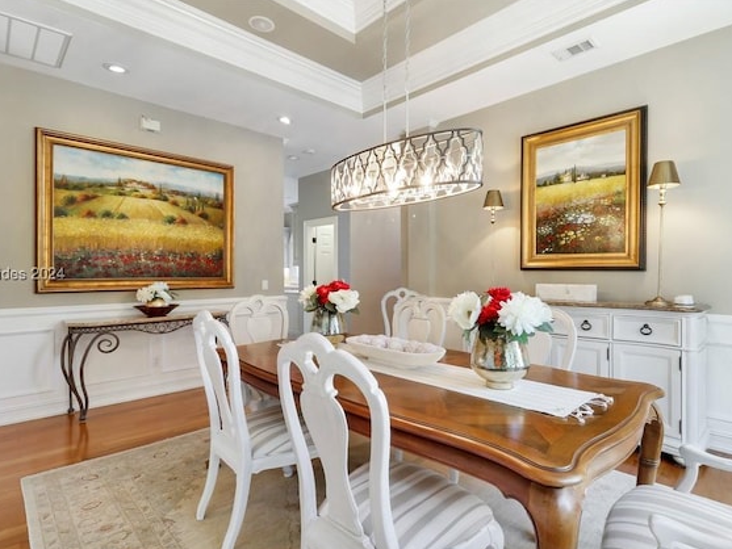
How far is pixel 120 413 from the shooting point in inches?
136

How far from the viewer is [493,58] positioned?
304 centimetres

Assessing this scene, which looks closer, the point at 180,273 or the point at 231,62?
the point at 231,62

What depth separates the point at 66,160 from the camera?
11.4 ft

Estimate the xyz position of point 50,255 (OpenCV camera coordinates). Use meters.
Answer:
(-2.60, -0.16, 3.39)

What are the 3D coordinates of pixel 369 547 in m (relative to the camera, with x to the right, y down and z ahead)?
(0.01, 0.78, 1.12)

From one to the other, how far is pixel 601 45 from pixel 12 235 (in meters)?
4.68

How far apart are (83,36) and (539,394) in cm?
360

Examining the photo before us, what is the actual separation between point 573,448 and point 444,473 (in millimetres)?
1459

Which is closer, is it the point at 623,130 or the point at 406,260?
the point at 623,130

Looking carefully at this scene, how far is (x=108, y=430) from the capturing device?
308cm

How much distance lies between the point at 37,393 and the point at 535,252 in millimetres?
4349

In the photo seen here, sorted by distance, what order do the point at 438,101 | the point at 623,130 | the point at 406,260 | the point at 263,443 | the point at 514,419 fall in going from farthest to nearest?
the point at 406,260 > the point at 438,101 > the point at 623,130 > the point at 263,443 > the point at 514,419

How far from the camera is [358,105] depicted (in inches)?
161

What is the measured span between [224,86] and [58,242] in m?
1.91

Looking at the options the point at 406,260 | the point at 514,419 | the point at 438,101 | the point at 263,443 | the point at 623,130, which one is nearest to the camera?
the point at 514,419

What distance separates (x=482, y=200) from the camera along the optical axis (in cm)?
392

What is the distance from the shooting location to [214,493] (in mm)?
2164

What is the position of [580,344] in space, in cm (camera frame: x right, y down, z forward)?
(153, 50, 275)

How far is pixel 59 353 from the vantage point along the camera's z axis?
11.3ft

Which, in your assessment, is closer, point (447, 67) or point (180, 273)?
point (447, 67)

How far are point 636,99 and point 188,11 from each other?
333 cm

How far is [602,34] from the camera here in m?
2.63
